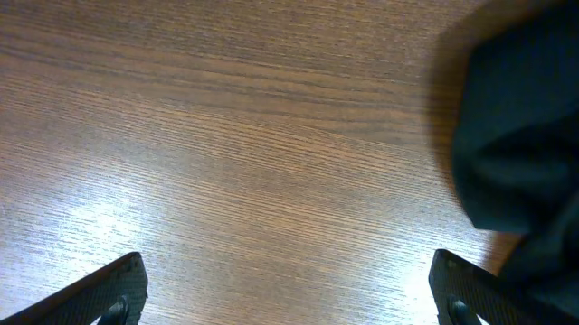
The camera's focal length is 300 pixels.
<question>Distance from the end of the fingers to the black fabric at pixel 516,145, please. (Unit: cm) A rough figure will do. Return JSON.</question>
<answer>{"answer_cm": 16}</answer>
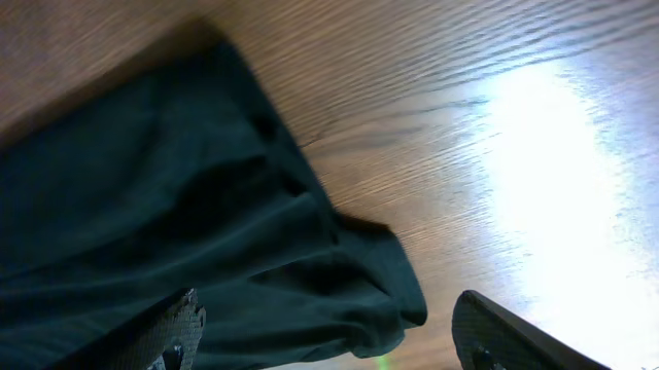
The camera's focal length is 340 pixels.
<question>Distance from the end of the fingers to the black fabric at pixel 163,199, please. (Unit: cm) A rough figure will do. Return JSON.</question>
<answer>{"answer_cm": 13}</answer>
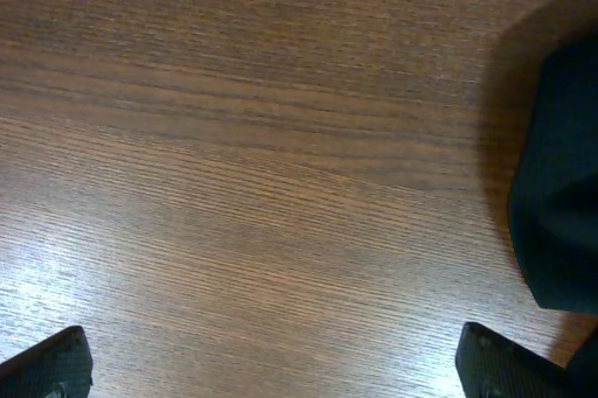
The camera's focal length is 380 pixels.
<question>Distance from the end of the fingers to the black fabric at pixel 581,187, please. (Unit: cm) A rough figure will do. Return JSON.</question>
<answer>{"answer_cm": 15}</answer>
